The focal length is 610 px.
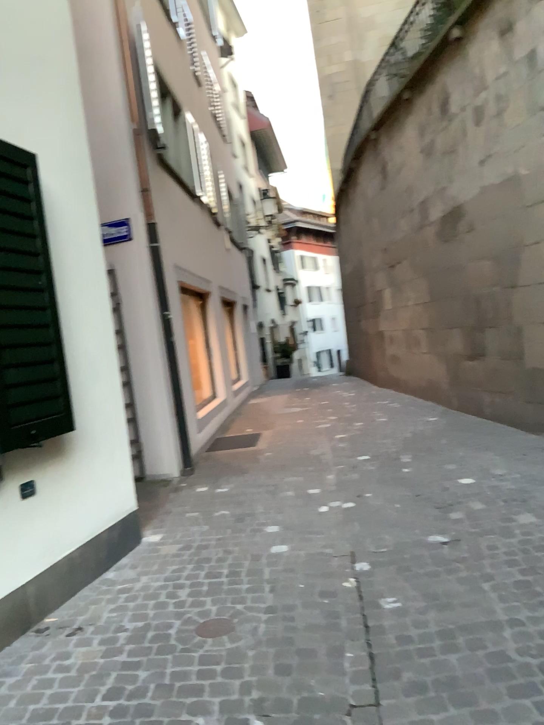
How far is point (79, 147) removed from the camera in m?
3.92

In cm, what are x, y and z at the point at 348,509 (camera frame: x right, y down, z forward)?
(55, 109, 427)

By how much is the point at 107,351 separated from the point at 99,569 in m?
1.36

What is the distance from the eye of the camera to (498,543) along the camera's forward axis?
3324mm

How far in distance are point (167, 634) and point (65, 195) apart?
255 centimetres

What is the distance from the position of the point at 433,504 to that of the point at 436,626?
1.54 meters

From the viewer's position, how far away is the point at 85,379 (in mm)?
3686

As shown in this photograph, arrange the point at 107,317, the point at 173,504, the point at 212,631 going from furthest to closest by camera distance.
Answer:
1. the point at 173,504
2. the point at 107,317
3. the point at 212,631

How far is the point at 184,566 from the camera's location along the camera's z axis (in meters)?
3.56

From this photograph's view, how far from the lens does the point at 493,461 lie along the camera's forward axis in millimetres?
4797

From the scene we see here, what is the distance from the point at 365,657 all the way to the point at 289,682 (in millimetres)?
343

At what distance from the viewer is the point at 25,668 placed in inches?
101

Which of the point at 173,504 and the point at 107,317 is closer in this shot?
the point at 107,317

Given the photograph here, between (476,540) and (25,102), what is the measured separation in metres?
3.52

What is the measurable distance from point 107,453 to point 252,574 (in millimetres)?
1212

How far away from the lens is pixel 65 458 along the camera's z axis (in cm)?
339

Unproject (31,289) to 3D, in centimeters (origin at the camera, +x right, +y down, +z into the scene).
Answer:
(-122, -33, 308)

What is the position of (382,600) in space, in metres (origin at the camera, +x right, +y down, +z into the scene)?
(0.54, 1.18, 2.91)

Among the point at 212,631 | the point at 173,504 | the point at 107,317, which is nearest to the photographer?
the point at 212,631

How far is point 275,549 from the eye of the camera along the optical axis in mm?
3699

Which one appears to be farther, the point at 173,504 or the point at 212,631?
the point at 173,504

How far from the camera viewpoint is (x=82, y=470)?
354 cm
